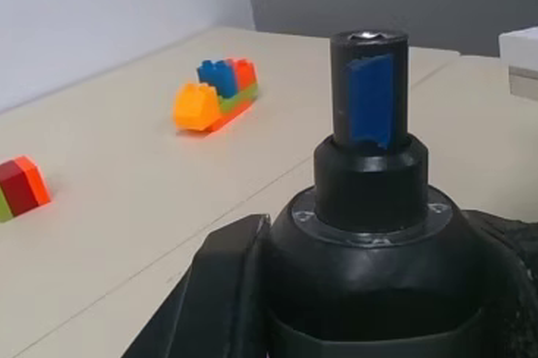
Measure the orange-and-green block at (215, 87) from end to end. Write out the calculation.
Actual size ≈ 6.2 cm
Opposite edges: (215, 62), (215, 129)
Size in pixels = 129 − 62 = 67 px
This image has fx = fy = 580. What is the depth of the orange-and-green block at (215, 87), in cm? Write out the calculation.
Depth = focal length × actual size / size in pixels = 580 × 6.2 / 67 = 53.7 cm
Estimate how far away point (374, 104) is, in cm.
7.6
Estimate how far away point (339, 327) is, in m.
0.075
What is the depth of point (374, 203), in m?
0.077
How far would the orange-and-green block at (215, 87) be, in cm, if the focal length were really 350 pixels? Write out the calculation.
Depth = focal length × actual size / size in pixels = 350 × 6.2 / 67 = 32.4 cm
